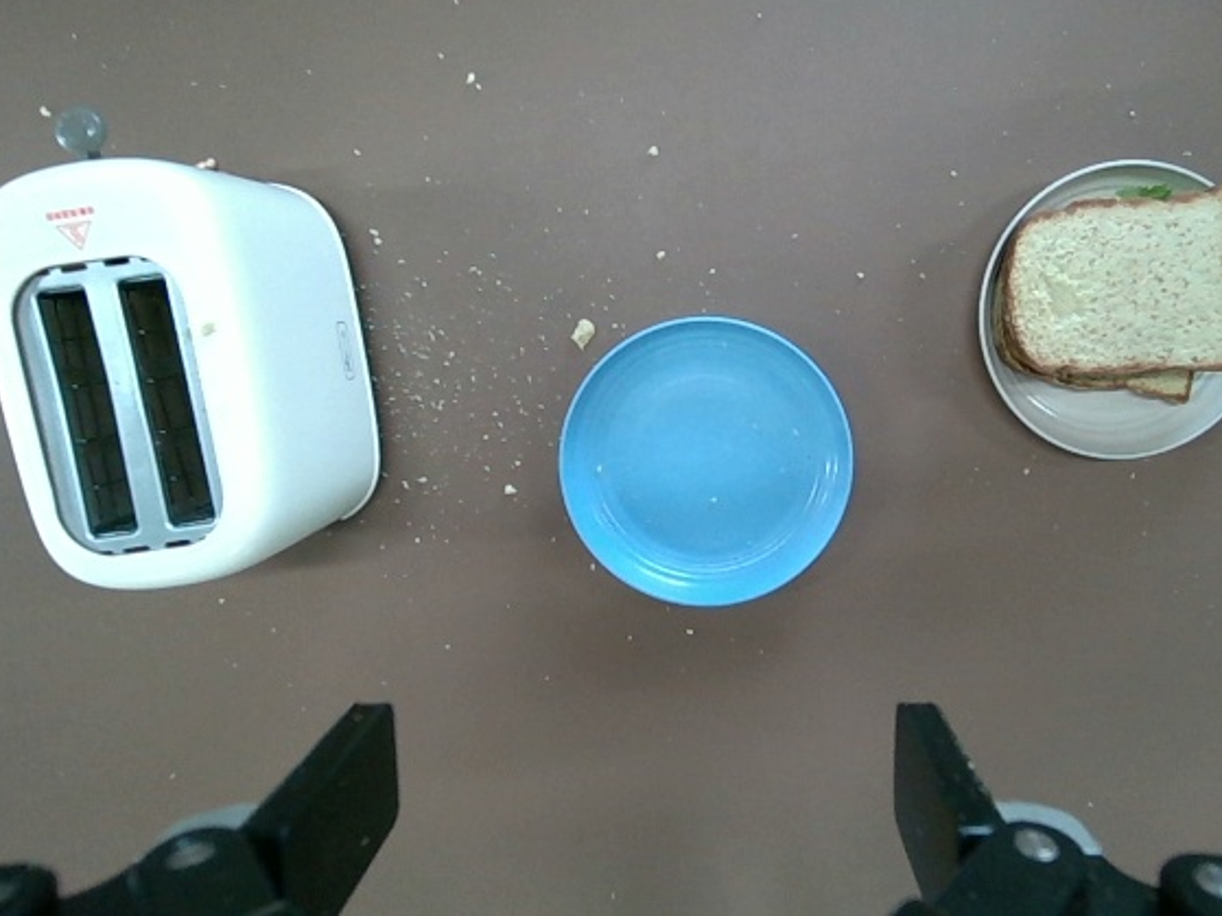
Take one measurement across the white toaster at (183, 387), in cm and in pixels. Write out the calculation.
True size ≈ 21.2 cm
Opposite edges: (146, 161), (215, 575)
Size in pixels = √((215 − 146)² + (575 − 161)²) = 420 px
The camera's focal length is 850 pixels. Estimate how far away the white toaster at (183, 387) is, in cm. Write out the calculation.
Distance from the camera = focal length × true size ÷ size in pixels = 850 × 21.2 ÷ 420 = 42.9 cm
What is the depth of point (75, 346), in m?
0.443
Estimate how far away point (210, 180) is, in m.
0.438
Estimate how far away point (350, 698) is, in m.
0.615
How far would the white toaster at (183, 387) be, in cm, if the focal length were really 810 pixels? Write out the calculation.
Distance from the camera = focal length × true size ÷ size in pixels = 810 × 21.2 ÷ 420 = 40.9 cm
